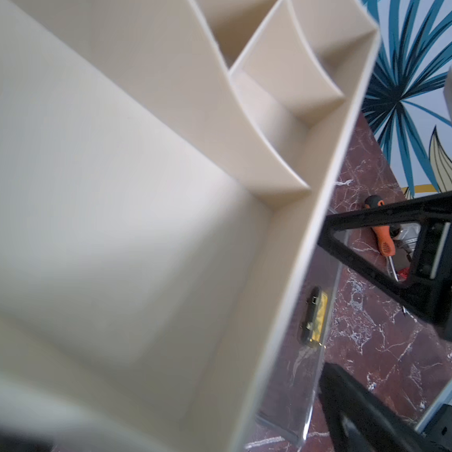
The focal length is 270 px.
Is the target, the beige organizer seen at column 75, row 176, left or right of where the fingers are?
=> left
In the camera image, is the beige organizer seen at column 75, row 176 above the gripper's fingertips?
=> yes
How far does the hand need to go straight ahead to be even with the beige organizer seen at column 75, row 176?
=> 1.2 in
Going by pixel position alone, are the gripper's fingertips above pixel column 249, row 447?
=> yes
